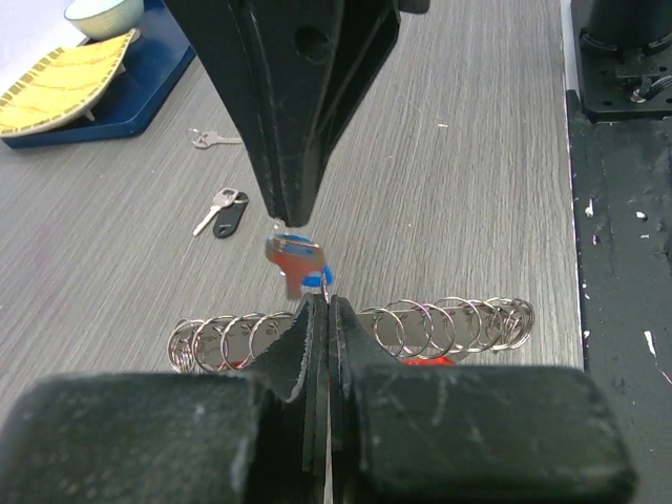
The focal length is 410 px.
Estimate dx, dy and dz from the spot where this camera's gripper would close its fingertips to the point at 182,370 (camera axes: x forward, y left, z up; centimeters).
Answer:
(0.4, 5.4, -2.5)

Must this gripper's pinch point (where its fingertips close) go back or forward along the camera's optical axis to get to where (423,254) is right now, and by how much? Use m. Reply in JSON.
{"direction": "forward", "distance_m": 0.129}

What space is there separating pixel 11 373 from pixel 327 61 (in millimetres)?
341

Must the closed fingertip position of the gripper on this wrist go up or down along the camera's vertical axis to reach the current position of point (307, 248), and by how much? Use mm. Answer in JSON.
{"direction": "up", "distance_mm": 20}

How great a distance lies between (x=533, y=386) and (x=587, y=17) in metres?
0.47

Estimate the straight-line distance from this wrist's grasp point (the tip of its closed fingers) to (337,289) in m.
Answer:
0.13

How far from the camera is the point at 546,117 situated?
12.92 inches

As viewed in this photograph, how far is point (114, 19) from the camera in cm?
55.9

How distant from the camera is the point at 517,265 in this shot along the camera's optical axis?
0.26 m

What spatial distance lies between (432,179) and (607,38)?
0.631 feet

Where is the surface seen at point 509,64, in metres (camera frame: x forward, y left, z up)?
(0.378, -0.160, 0.176)

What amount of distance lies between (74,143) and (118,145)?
70mm

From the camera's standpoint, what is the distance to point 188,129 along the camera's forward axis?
43.5 cm

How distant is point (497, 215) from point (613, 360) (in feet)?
0.37

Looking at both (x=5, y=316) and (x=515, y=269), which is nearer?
(x=515, y=269)

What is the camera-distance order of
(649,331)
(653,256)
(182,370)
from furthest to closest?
(653,256) > (649,331) > (182,370)

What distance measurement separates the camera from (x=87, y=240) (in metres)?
0.37

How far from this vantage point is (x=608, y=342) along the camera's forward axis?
220 millimetres

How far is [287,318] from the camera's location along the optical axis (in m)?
0.15

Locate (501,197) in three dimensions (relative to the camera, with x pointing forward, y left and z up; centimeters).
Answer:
(29.2, -11.7, 4.0)

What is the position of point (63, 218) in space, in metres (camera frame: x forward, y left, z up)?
(0.396, 0.265, 0.034)

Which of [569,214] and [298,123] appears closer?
[298,123]

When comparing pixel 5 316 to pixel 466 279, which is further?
pixel 5 316

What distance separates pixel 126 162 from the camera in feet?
1.40

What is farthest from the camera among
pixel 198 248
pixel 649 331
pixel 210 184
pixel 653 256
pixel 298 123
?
pixel 210 184

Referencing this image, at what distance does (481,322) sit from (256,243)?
0.20 m

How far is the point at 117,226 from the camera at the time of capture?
0.37 meters
